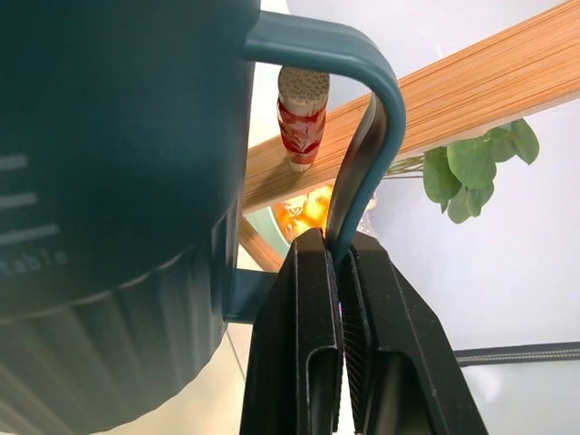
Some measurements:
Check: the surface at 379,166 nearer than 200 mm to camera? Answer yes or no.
Yes

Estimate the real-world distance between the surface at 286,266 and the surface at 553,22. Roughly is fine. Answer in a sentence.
I'd say 113 mm.

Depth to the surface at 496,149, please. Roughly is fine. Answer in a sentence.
The camera is 402 mm from the surface at 496,149.

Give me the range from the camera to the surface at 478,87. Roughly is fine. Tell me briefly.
Maybe 123 mm.

